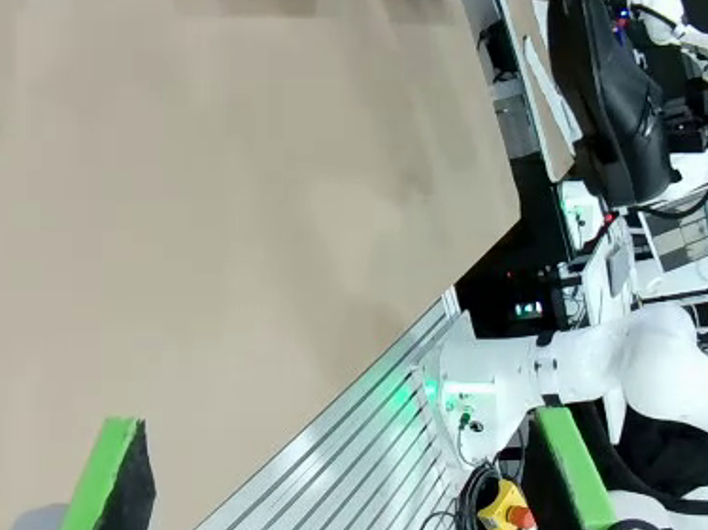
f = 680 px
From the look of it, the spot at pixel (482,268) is 225.8 cm from the camera.
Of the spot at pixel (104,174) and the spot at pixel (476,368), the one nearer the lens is the spot at pixel (104,174).
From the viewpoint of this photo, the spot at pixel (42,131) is 36.0 cm away.
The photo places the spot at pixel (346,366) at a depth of 60.2 cm.
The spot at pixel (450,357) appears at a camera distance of 107.6 cm.
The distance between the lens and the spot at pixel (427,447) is 101.1 cm.
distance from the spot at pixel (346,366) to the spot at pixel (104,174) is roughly 29.0 cm
